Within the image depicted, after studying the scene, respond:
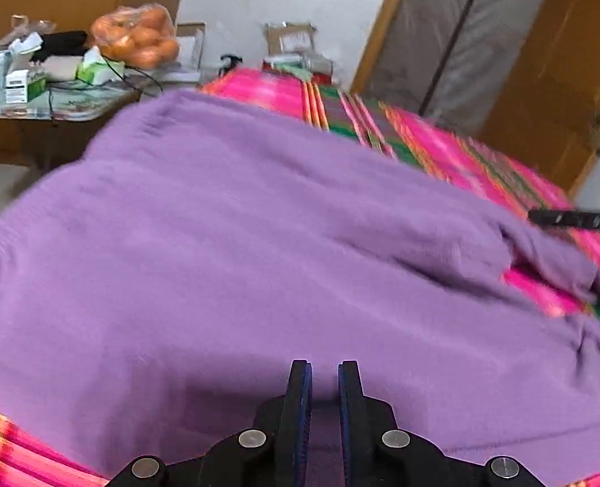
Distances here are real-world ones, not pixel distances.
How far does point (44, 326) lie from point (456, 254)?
0.21 meters

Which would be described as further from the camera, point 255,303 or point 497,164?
point 497,164

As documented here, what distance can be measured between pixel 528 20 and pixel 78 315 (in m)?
2.30

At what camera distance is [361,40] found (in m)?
1.44

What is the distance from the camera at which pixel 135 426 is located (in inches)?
3.83

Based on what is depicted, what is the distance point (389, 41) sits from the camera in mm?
1621

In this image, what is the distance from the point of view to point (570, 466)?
0.11 meters

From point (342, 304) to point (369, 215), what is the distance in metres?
0.07

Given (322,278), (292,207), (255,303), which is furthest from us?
(292,207)

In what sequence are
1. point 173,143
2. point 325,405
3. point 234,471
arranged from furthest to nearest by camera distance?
1. point 173,143
2. point 325,405
3. point 234,471

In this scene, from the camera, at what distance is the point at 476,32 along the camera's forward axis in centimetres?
151.3

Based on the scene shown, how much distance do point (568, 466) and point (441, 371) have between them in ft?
0.32

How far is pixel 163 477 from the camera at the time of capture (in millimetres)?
60

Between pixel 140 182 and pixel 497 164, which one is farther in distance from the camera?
pixel 497 164

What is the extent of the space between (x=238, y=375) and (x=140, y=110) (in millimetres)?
243

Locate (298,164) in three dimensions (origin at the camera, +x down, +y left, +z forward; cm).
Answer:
(-5.7, 0.2, 24.9)

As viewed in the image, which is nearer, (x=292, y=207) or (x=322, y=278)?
(x=322, y=278)

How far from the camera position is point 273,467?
0.220 ft

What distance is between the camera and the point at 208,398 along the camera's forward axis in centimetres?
11.0

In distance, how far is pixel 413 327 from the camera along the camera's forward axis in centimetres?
15.7

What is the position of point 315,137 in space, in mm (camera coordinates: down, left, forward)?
(-89, -12, 284)

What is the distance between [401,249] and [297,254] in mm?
65

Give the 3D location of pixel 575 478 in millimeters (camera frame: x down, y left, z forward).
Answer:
(119, -143, 107)
